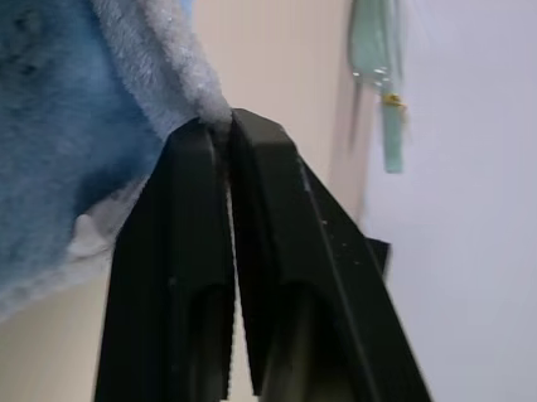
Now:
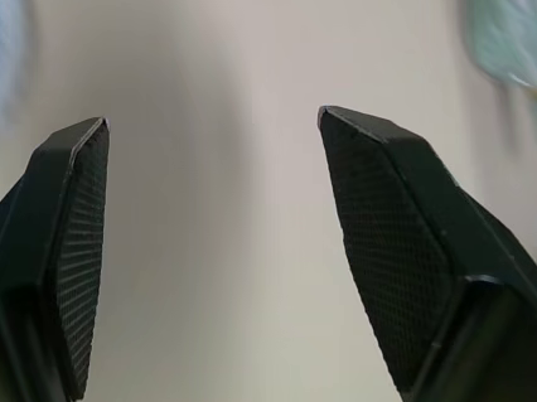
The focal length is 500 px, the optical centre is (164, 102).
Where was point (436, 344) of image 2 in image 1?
on the gripper
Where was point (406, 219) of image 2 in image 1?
on the gripper
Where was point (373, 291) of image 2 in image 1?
on the gripper
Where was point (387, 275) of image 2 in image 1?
on the gripper
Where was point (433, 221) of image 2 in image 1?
on the gripper
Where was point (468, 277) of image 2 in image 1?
on the gripper
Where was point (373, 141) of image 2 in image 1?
on the gripper
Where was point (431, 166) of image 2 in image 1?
on the gripper
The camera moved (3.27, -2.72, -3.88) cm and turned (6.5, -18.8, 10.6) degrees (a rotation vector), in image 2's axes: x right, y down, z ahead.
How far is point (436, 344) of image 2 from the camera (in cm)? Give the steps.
Match in image 1: it moves with the camera, so can't triangulate
Depth by eye ≈ 6.0 cm
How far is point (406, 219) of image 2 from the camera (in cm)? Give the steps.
Match in image 1: it moves with the camera, so can't triangulate
Depth by eye ≈ 6.5 cm
